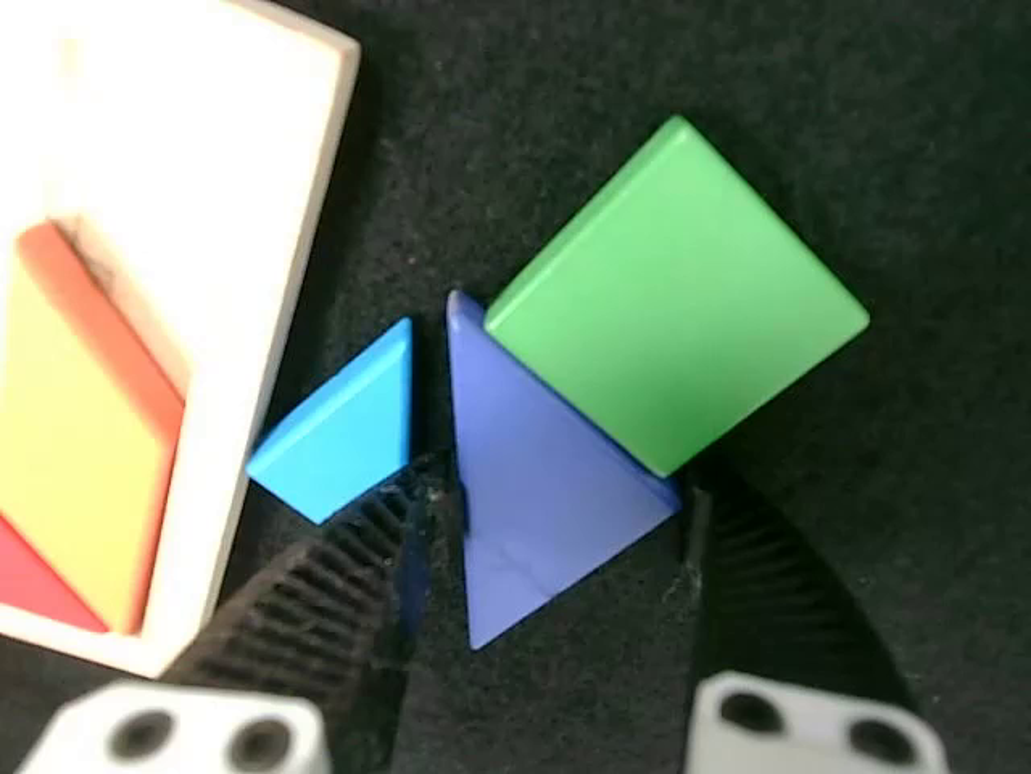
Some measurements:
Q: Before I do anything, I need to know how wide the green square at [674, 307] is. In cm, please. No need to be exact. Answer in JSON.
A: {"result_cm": 3}
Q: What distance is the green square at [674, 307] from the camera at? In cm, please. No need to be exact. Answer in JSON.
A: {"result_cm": 9}
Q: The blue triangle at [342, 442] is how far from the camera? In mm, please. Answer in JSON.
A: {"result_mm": 110}
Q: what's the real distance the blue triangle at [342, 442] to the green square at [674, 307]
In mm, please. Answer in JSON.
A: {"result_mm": 52}
